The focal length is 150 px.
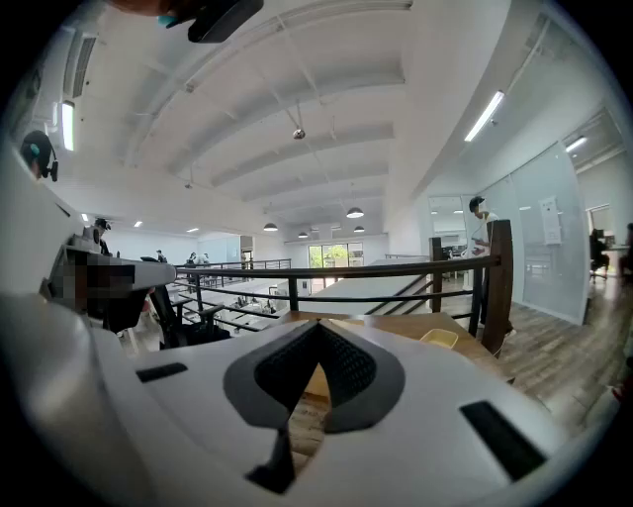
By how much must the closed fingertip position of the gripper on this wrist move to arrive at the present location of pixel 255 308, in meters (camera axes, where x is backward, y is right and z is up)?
(-6.401, -2.996, -2.766)

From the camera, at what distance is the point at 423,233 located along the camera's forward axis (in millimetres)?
3079

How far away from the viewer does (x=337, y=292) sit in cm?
264.6

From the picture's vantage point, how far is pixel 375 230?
631.7 centimetres

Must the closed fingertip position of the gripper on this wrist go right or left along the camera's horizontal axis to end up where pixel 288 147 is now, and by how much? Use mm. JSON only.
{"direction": "left", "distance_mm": 794}

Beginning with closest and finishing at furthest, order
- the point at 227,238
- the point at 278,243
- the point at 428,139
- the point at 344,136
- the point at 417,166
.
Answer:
the point at 428,139
the point at 417,166
the point at 344,136
the point at 227,238
the point at 278,243

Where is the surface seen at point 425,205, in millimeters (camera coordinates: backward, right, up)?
(-3075, 2555, 1042)

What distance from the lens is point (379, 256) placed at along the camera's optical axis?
20.292 ft

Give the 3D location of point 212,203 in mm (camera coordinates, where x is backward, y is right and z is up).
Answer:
(-4793, -4008, 1704)

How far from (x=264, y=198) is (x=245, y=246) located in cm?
216.6

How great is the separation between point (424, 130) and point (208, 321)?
3.207 meters

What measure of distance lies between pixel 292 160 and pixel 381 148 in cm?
250.4

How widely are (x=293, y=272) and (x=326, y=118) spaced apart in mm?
3230

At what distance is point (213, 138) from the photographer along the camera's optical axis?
2.525 m

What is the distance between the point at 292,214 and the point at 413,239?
5.239 meters

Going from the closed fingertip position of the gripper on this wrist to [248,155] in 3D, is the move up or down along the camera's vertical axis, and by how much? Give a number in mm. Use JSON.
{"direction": "up", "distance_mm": 2623}

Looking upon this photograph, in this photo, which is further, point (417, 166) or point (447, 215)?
point (447, 215)

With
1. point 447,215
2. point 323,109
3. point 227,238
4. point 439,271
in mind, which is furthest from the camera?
point 227,238

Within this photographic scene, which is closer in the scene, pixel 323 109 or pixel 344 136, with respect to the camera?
pixel 323 109

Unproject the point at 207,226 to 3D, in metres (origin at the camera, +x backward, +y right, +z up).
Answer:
(-4.707, -4.093, 0.830)

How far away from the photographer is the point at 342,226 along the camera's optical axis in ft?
21.906

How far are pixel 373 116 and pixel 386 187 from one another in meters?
3.191

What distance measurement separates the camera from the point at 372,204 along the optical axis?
6.457m

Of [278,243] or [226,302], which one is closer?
[226,302]

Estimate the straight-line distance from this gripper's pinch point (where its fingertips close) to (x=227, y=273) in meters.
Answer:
1.601

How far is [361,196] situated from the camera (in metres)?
5.828

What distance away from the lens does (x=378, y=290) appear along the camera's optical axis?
2.443 metres
